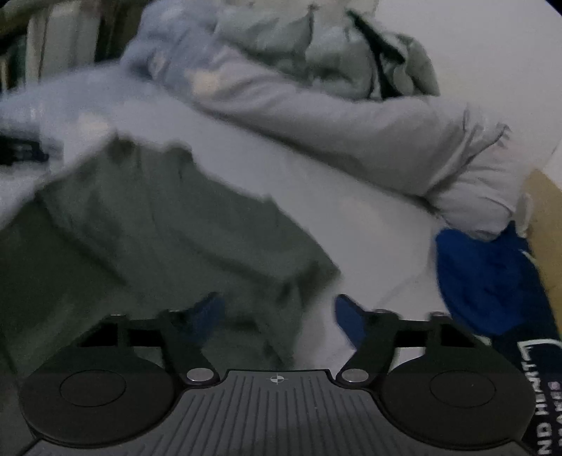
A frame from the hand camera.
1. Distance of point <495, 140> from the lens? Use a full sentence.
From the viewpoint of this photo, point <495, 140> is 474 millimetres away.
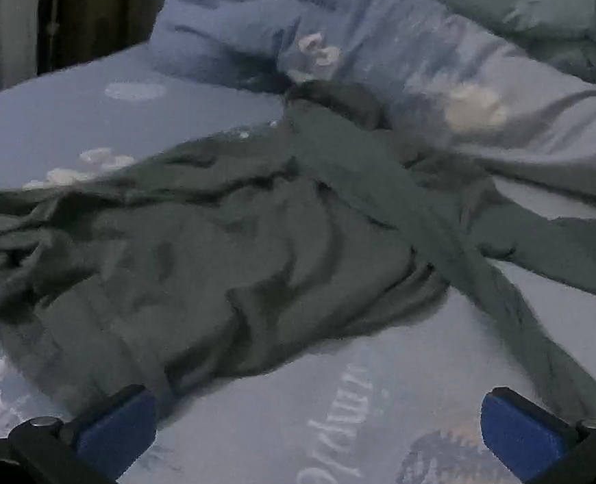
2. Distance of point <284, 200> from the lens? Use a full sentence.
From the viewpoint of this photo, point <284, 200> is 436 millimetres away.
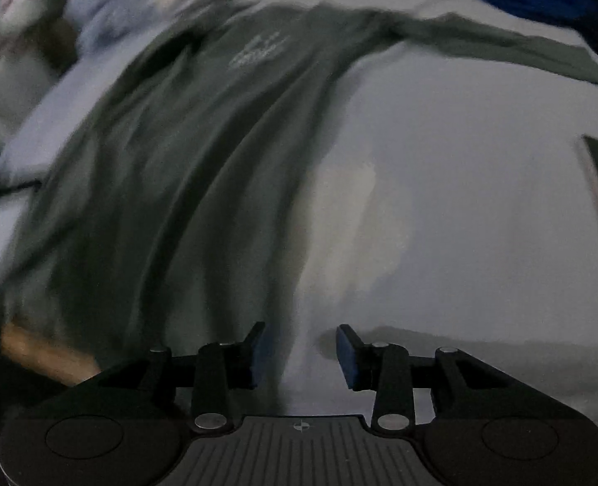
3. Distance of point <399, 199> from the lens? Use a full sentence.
From the viewpoint of this photo, point <399, 199> is 193 millimetres away.
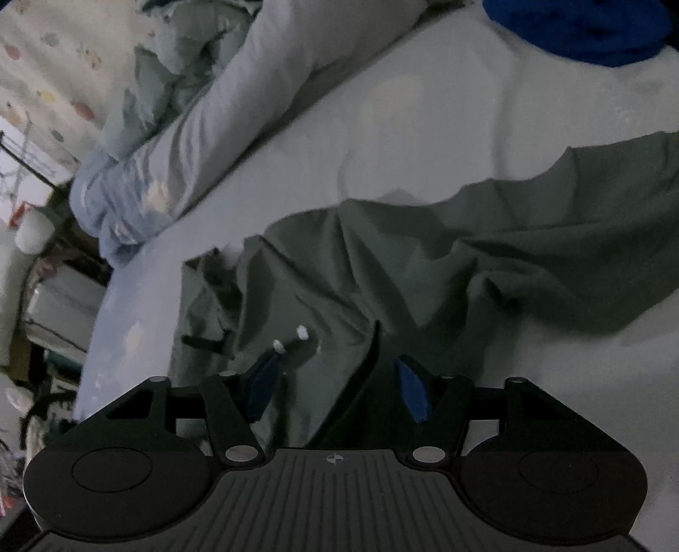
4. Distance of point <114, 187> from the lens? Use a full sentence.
From the viewpoint of this photo, point <114, 187> is 603 millimetres away.
